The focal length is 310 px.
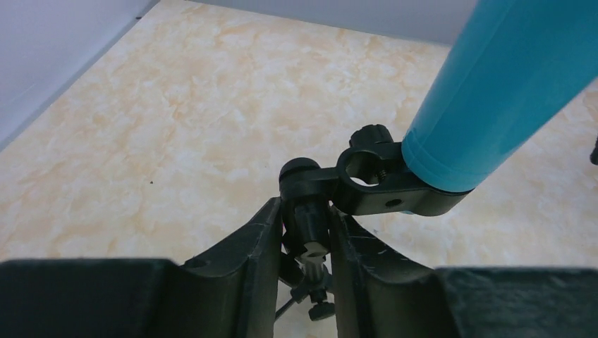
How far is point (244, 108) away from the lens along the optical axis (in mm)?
397

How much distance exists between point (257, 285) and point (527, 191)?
35.3 centimetres

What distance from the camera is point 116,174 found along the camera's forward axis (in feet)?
1.146

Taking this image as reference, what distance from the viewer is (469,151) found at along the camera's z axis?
0.313ft

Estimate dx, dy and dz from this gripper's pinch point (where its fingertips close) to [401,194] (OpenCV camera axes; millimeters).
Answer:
(35, -10, -39)

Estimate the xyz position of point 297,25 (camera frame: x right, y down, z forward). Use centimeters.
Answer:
(-1.0, -23.1, 48.8)

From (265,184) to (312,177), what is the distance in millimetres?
229

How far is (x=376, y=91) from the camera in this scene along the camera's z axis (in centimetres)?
40.6

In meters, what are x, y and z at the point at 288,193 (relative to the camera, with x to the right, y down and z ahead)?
(-0.006, 0.009, 0.113)

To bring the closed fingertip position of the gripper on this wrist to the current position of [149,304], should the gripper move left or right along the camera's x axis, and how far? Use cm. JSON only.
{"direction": "left", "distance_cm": 1.6}

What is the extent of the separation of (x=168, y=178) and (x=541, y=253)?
0.391 m

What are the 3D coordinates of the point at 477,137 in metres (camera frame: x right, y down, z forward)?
(0.053, -0.010, 0.091)

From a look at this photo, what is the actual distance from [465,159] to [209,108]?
35.7 centimetres

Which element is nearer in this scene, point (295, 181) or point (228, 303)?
point (228, 303)

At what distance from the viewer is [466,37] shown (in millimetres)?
84

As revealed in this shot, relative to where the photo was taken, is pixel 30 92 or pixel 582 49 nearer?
pixel 582 49

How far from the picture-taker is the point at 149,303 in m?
0.032

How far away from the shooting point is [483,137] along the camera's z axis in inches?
3.58

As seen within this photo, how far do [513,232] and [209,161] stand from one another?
0.331 meters

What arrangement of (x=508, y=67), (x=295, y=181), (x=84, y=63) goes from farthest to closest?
(x=84, y=63), (x=295, y=181), (x=508, y=67)

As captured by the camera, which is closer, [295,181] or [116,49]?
[295,181]

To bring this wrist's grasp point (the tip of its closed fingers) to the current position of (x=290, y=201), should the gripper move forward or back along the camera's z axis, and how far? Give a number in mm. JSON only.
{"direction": "back", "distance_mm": 37}

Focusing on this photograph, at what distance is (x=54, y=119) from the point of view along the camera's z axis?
396mm

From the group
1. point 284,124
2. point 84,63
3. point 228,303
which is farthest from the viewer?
point 84,63

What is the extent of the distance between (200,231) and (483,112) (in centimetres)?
28.5

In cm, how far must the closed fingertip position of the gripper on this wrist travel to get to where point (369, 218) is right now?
17.9

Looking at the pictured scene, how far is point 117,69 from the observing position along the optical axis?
0.446 meters
